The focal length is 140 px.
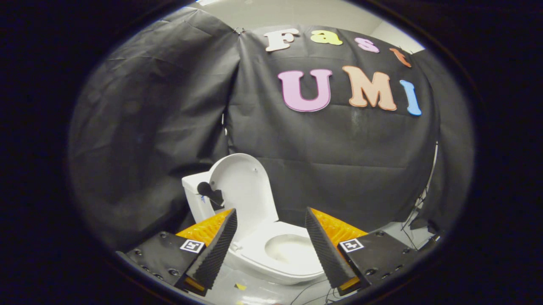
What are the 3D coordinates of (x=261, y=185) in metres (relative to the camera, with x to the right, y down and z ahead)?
(-0.062, 0.150, 0.653)

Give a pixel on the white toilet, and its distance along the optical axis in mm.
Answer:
(280, 254), 476 mm

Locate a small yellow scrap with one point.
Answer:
(240,286)

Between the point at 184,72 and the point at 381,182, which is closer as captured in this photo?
the point at 184,72

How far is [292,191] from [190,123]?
726 millimetres

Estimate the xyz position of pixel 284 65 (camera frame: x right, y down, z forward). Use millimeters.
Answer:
(57, -674, 688)

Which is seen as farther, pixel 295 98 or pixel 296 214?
pixel 296 214

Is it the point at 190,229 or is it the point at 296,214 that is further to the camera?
the point at 296,214

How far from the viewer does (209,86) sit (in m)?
0.650

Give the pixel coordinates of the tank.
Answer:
(191, 192)

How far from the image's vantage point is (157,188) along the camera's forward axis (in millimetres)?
420

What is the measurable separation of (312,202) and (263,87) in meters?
0.875

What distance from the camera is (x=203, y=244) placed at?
0.226 feet

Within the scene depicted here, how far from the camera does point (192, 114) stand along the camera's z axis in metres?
0.608

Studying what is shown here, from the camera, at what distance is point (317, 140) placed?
72.5 centimetres

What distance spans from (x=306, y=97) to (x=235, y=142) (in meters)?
0.546

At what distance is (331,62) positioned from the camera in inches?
22.82

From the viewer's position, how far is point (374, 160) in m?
0.637

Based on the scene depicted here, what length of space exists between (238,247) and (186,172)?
45.3cm

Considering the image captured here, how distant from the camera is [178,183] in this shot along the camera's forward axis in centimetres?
51.7
